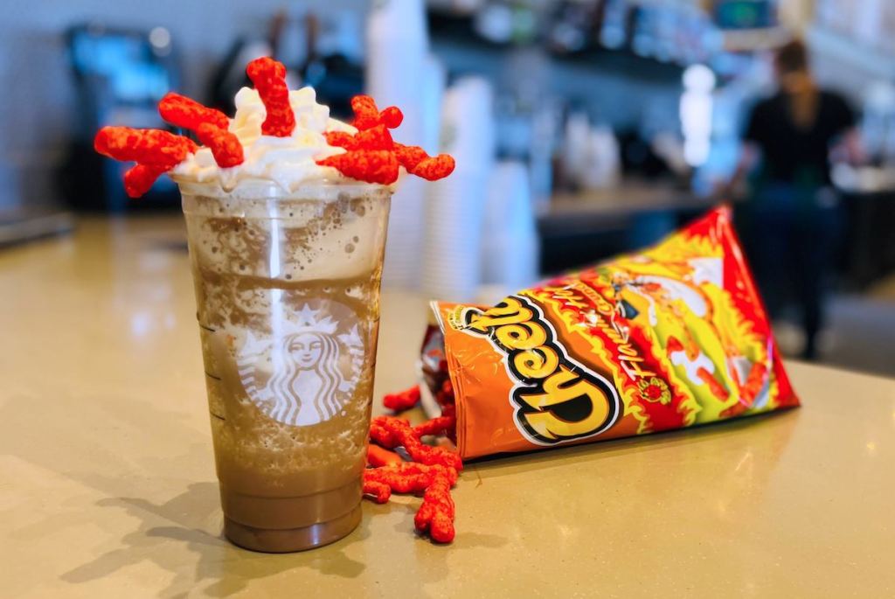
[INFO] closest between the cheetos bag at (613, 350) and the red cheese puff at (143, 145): The red cheese puff.
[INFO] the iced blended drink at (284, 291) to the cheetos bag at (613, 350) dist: 18.8 cm.
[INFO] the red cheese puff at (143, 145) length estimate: 4.5 cm.
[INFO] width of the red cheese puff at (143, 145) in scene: 1.5 cm.
